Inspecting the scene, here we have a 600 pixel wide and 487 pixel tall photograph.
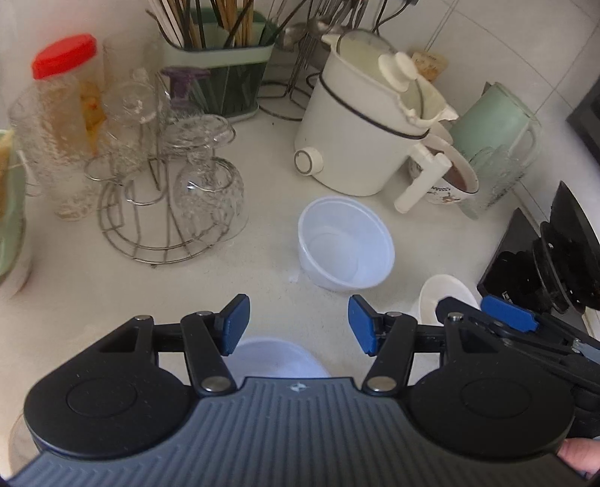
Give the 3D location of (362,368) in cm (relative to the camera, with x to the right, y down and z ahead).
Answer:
(7.0, 14.6, 28.0)

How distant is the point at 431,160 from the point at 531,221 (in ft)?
2.024

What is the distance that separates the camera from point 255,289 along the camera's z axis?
29.3 cm

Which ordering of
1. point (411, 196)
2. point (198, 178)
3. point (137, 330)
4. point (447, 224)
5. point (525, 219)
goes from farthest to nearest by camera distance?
point (525, 219)
point (447, 224)
point (411, 196)
point (198, 178)
point (137, 330)

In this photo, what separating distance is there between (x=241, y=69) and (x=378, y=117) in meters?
0.209

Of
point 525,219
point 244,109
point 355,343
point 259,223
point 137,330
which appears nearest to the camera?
point 137,330

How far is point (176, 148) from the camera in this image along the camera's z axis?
215mm

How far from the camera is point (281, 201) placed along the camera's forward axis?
0.368m

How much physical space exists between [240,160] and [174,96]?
14.1 cm

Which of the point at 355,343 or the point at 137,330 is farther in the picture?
the point at 355,343

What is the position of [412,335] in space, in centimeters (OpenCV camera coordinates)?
(3.8, 3.4, 8.5)

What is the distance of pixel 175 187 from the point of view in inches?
9.34

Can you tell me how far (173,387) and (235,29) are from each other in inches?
14.20

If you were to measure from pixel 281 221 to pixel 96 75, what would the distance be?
306mm

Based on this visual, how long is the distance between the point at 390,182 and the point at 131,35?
47.4 cm

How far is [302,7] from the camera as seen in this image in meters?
0.369

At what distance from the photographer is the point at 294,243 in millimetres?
340

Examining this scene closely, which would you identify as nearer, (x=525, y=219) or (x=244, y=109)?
(x=244, y=109)

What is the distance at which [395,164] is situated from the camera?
36.3cm

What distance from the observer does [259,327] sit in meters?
0.271

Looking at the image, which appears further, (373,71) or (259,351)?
(373,71)

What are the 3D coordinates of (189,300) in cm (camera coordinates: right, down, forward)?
(-11.0, 6.5, 26.3)

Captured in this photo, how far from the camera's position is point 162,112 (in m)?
0.227
